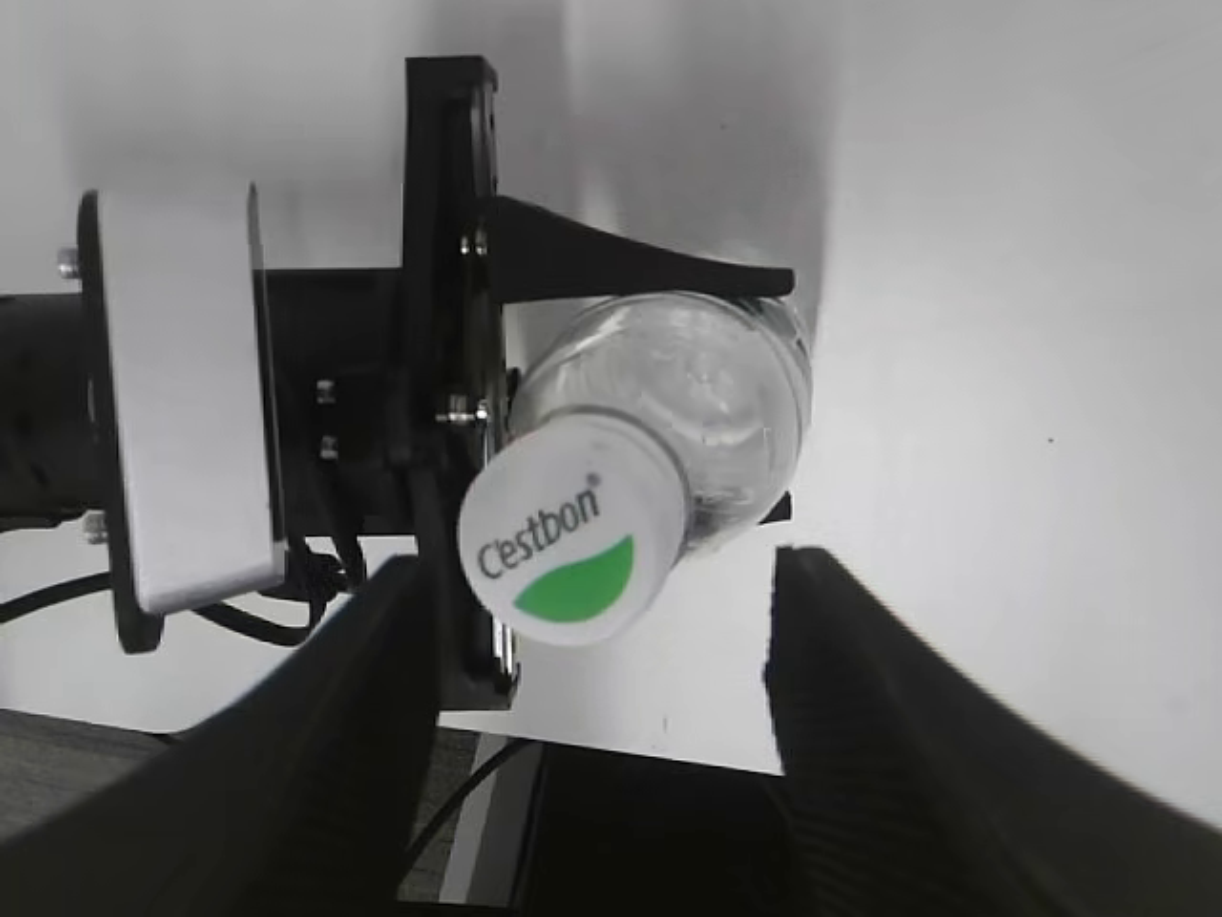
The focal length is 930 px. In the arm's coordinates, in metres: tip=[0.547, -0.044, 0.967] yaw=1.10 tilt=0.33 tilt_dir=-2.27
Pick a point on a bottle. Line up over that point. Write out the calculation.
Bottle: pixel (583, 543)
Where the gripper would land: (637, 566)
Gap right in the picture ≈ -0.008 m
Gap up in the picture ≈ 0.003 m
Picture right, in the arm's axes = (cos(yaw), sin(yaw)) = (cos(1.10), sin(1.10)) = (0.454, 0.891)
Picture up, in the arm's axes = (-sin(yaw), cos(yaw)) = (-0.891, 0.454)
Move = gap right * picture right + gap up * picture up = -0.008 * (0.454, 0.891) + 0.003 * (-0.891, 0.454) = (-0.006, -0.006) m
Goal = tip + move = (0.547, -0.044) + (-0.006, -0.006) = (0.541, -0.050) m
Distance to move = sqrt((-0.006)^2 + (-0.006)^2) = 0.008 m
Already lined up (within 0.02 m)? 0.008 < 0.02, so yes
